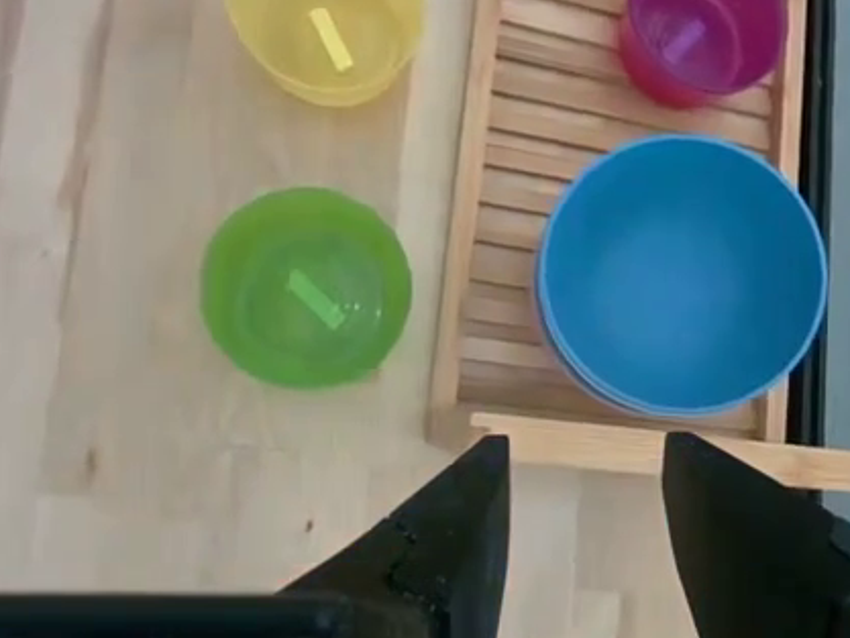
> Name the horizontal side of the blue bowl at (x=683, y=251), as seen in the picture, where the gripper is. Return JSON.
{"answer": "left"}
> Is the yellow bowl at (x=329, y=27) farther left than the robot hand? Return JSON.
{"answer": true}
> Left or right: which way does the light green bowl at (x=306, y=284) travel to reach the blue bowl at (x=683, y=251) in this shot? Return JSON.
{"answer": "right"}
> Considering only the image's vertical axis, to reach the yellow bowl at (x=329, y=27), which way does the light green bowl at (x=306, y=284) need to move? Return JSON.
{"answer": "up"}
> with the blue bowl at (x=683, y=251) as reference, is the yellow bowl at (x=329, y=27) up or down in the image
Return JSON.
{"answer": "up"}
